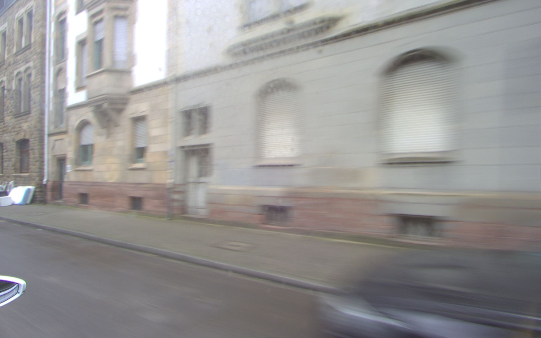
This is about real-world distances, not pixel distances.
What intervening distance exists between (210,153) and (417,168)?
6.10m

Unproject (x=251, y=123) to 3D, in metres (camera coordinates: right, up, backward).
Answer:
(-0.55, 1.38, -7.85)

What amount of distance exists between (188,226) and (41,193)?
1185 centimetres

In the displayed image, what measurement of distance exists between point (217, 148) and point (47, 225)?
6.16 m

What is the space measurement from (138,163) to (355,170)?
28.3ft

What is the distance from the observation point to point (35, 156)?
15.2 metres

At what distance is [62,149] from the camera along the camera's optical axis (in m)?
14.1

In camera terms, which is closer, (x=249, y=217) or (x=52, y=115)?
(x=249, y=217)

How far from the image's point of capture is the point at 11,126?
17405 mm

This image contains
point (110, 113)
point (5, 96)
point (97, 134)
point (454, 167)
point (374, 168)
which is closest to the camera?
point (454, 167)

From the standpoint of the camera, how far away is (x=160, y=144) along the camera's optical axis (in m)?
9.95

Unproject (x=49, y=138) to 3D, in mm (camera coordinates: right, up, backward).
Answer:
(-11861, 1862, -14842)

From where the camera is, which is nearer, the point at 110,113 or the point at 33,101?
the point at 110,113

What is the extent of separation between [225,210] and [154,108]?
15.9 feet

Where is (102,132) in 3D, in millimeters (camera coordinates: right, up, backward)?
(-7355, 1750, -12059)

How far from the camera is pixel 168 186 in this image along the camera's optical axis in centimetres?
971

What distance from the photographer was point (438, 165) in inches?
214

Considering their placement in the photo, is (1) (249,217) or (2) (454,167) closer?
(2) (454,167)

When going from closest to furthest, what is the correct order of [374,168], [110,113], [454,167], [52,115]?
[454,167] → [374,168] → [110,113] → [52,115]

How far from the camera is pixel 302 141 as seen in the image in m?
7.03

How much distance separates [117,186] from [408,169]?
35.0ft

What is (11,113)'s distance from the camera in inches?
684

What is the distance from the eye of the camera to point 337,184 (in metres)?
6.52
